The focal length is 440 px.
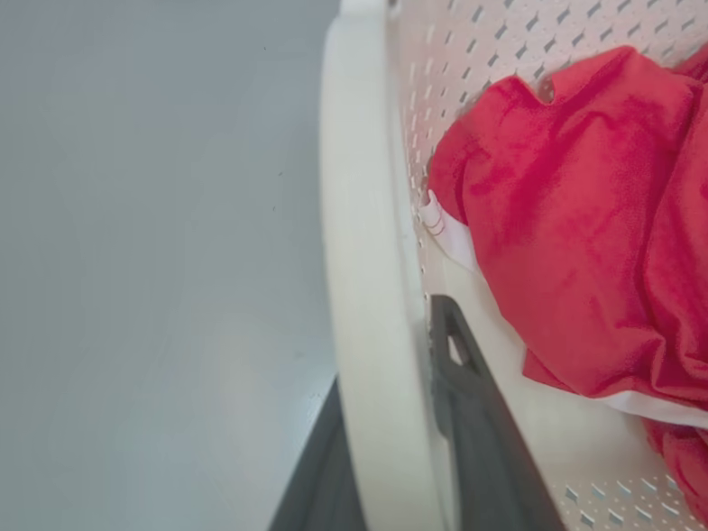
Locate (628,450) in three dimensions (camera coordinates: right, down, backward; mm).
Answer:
(118, 81, -176)

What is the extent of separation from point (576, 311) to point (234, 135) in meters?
0.310

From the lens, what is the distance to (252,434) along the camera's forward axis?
35.8 cm

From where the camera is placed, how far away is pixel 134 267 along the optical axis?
1.253ft

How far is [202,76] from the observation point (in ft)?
1.250

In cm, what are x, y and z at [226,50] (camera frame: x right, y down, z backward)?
(-10.9, -18.4, -38.1)

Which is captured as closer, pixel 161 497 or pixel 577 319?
pixel 577 319

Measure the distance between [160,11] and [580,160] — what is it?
38.7cm

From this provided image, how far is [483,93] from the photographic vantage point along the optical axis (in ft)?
0.564

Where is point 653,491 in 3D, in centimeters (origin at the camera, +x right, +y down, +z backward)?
(12.2, 9.4, -16.5)

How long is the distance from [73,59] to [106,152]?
0.315 ft

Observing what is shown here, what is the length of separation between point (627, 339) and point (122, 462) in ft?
1.260

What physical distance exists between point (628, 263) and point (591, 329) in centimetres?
3.2

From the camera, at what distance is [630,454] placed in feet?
0.575

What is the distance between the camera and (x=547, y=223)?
0.545 feet

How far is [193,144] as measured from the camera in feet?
1.243

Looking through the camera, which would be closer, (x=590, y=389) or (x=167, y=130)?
(x=590, y=389)

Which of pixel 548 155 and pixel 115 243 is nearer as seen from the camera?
pixel 548 155

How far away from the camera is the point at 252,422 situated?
356 millimetres

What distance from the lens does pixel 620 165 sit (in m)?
0.165

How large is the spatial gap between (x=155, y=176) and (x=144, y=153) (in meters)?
0.022
